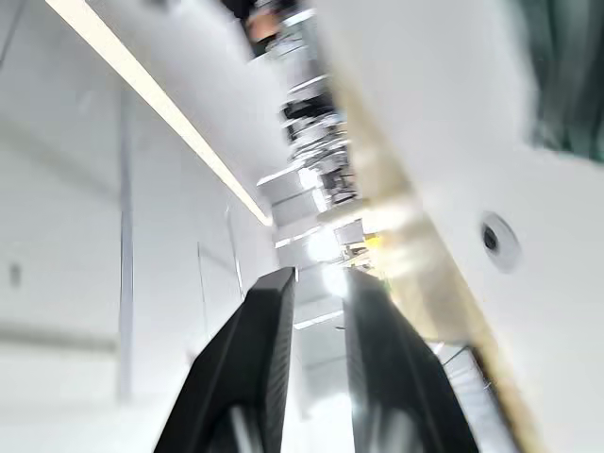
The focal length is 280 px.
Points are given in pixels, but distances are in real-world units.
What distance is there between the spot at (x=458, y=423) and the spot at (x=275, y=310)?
about 0.04 meters
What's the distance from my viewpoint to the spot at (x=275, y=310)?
about 0.07 meters
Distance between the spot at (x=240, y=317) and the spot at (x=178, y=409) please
about 0.02 meters
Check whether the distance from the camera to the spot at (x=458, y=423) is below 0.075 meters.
yes
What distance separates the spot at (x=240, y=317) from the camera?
about 0.07 meters
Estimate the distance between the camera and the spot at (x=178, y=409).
about 0.05 meters
